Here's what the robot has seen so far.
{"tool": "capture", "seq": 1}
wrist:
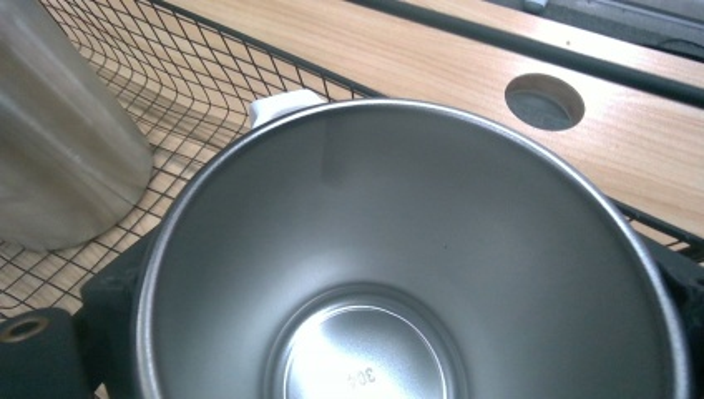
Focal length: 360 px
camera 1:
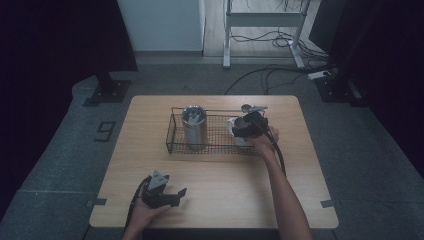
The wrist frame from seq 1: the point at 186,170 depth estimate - 21.1 cm
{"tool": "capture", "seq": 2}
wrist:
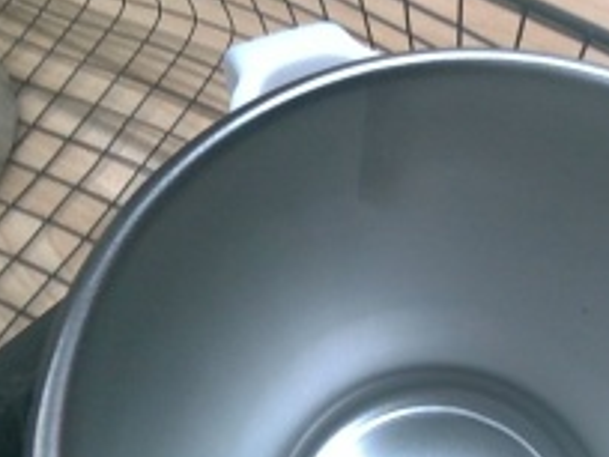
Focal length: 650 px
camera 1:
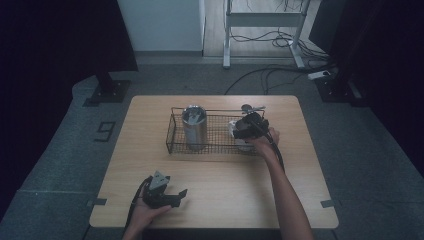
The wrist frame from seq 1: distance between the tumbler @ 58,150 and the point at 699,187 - 32.3 cm
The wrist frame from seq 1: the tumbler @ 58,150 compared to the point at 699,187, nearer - the tumbler @ 58,150
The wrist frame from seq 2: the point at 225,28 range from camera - 22.3 cm
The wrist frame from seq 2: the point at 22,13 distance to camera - 23.8 cm
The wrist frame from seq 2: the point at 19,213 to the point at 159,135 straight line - 4.5 cm
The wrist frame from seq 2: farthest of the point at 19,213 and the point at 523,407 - the point at 19,213
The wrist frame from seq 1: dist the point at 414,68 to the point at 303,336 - 20.3 cm
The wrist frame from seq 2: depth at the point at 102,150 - 20.8 cm
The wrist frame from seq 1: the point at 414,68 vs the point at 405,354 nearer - the point at 405,354
